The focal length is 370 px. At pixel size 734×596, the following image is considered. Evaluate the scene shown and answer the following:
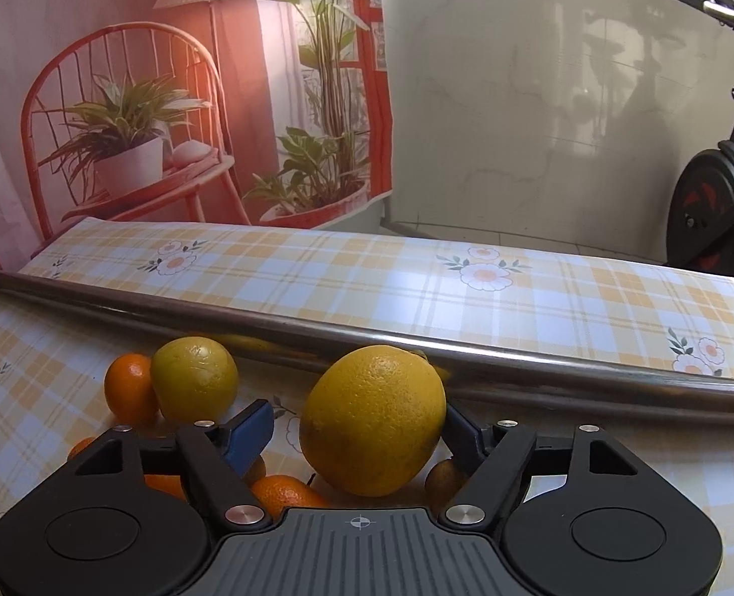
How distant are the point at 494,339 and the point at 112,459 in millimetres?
200

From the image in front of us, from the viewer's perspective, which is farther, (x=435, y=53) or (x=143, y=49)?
(x=435, y=53)

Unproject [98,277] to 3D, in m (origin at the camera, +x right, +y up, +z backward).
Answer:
(-0.274, 0.025, -0.312)

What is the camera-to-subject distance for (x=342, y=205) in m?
0.99

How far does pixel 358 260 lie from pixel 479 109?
3.256 feet

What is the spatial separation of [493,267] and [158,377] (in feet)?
0.79

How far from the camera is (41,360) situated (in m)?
0.22

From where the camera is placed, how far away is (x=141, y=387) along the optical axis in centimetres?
16.6

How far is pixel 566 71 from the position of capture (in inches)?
34.53

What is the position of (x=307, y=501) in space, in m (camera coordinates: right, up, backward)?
(-0.020, -0.069, -0.114)

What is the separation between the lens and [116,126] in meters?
0.51

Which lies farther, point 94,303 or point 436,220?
point 436,220

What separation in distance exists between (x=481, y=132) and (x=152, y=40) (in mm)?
954

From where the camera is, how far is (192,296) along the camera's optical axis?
27.1 centimetres

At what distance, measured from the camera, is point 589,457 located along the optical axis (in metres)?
0.07

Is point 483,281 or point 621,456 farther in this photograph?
point 483,281

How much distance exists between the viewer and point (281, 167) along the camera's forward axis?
2.719ft

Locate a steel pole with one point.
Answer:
(427, 348)

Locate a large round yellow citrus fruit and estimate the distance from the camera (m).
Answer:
(375, 420), 0.107 m

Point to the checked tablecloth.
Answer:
(373, 278)
